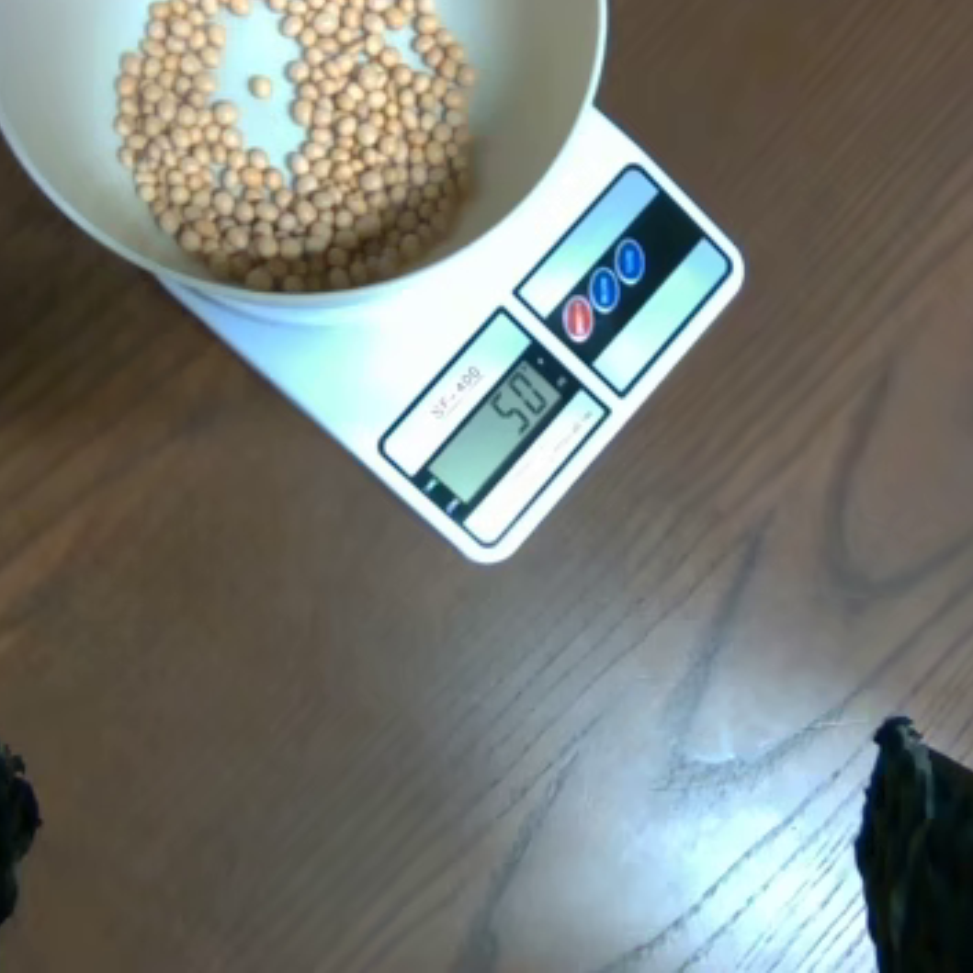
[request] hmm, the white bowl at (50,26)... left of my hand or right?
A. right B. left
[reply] B
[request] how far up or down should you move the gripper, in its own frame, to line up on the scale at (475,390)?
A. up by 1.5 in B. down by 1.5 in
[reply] B
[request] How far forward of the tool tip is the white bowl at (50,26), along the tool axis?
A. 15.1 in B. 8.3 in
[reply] B
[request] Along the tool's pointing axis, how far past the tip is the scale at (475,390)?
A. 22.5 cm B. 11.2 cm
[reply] A
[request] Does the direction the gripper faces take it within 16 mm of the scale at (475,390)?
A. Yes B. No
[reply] B
